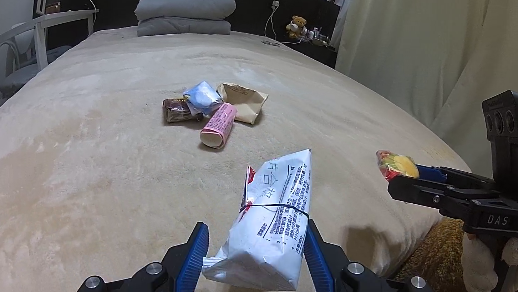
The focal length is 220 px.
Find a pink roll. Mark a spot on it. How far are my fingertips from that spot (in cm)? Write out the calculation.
Where the fingertips would meet: pixel (256, 230), depth ≈ 13.1 cm
Pink roll: pixel (218, 125), depth ≈ 26.2 cm
Ahead = object depth − fingertip depth = 26.2 − 13.1 = 13.1 cm
Right of the fingertips ≈ -4.6 cm
Down from the fingertips ≈ -9.2 cm
Distance = √(ahead² + right² + down²) = √(13.1² + (-4.6)² + (-9.2)²) = 16.7 cm
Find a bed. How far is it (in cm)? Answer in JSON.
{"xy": [77, 166], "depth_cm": 19.8}
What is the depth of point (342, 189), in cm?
28.3
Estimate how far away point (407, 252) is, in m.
0.265
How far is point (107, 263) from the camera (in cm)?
14.1
